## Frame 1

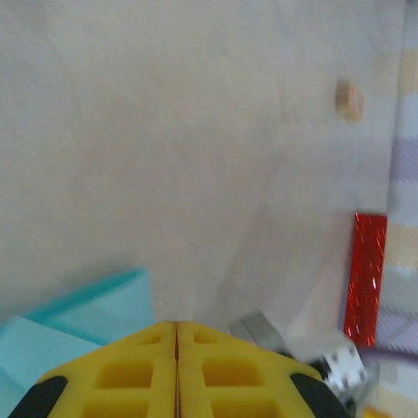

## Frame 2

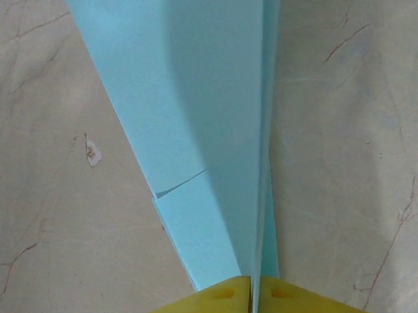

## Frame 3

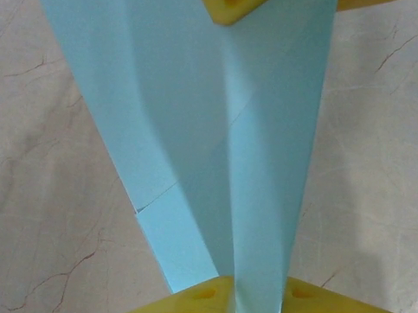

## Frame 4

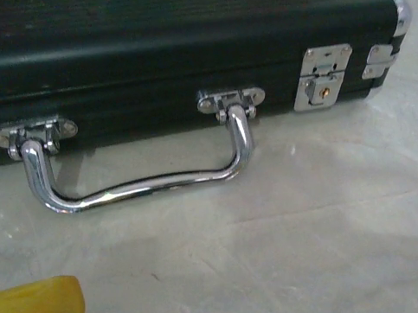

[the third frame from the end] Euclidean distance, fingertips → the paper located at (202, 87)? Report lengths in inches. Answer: 2.6 inches
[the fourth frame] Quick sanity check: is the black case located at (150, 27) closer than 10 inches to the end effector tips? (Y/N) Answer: Y
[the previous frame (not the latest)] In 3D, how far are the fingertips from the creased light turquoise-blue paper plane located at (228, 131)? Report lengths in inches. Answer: 1.8 inches
